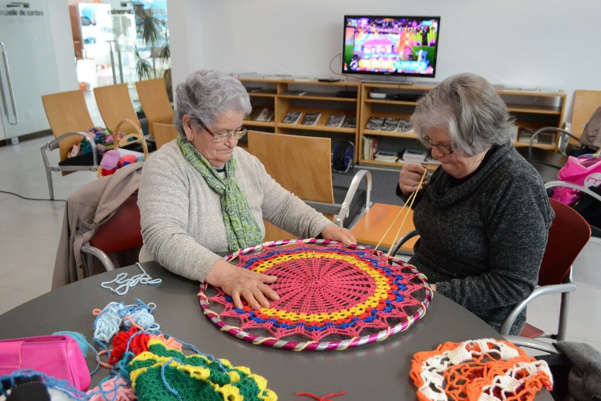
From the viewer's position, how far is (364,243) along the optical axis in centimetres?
227

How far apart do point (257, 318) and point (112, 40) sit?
663cm

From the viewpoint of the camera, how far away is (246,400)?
32.3 inches

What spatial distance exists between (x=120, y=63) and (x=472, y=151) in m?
6.48

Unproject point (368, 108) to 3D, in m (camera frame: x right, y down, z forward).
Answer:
(0.77, -1.02, 5.43)

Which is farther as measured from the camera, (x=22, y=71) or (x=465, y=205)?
(x=22, y=71)

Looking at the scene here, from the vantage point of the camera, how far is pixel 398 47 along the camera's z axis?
196 inches

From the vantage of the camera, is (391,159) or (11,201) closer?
(11,201)

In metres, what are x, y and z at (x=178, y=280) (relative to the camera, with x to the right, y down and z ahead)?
(-0.33, 0.22, 1.32)

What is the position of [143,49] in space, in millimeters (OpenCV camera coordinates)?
(-2209, -2122, 6828)

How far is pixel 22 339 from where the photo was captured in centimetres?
88

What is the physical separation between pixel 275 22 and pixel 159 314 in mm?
5061

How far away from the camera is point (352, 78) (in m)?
5.48

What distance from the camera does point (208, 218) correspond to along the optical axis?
156cm

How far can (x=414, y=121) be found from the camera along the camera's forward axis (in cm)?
150

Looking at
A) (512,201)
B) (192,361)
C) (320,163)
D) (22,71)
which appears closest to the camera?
(192,361)

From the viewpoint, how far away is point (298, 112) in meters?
5.75

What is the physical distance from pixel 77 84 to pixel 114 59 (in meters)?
0.68

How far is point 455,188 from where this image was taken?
4.92 feet

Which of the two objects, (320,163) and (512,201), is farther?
(320,163)

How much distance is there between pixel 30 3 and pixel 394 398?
273 inches

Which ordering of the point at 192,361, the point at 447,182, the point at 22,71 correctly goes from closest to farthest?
the point at 192,361 < the point at 447,182 < the point at 22,71

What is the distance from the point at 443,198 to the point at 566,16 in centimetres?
419
